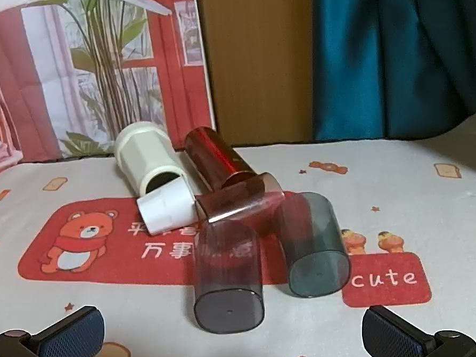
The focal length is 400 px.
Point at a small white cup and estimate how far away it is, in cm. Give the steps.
Position in the image: (166, 207)
Opposite edges: (143, 221), (194, 196)
Span in pixels = √((194 - 143)² + (221 - 196)²) = 57 px
Actual span ≈ 6.9 cm
Depth = focal length · actual span / span in pixels = 400 · 6.9 / 57 = 48.4 cm
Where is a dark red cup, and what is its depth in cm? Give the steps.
Position in the image: (216, 156)
Opposite edges: (199, 174), (230, 146)
Span in pixels = √((230 - 199)² + (174 - 146)²) = 42 px
Actual span ≈ 5.9 cm
Depth = focal length · actual span / span in pixels = 400 · 5.9 / 42 = 56.2 cm
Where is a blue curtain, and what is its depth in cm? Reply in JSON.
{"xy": [438, 2], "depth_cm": 42.7}
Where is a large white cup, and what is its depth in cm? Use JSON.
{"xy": [145, 156], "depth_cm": 52.4}
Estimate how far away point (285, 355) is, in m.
0.33
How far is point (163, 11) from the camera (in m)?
0.75
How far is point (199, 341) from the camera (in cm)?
35.4
